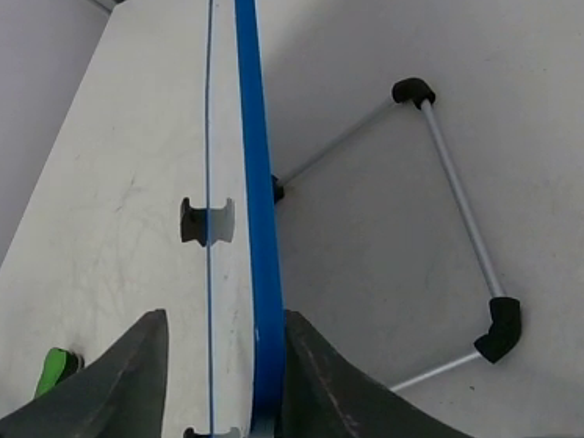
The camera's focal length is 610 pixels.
**Where along the depth axis is point <531, 290>, counting from the camera, in centimetres?**
24.3 cm

**the depth at point <497, 105>, in centimetres?**
29.2 cm

**How far is point <11, 282> from me, looking through this camera, in centimetres?**
66.6 cm

**Depth estimate for point <364, 16>, please. Answer in centimetres.**
39.2 cm

**Find the depth of point <2, 64>. Answer in centimetres.**
73.9 cm

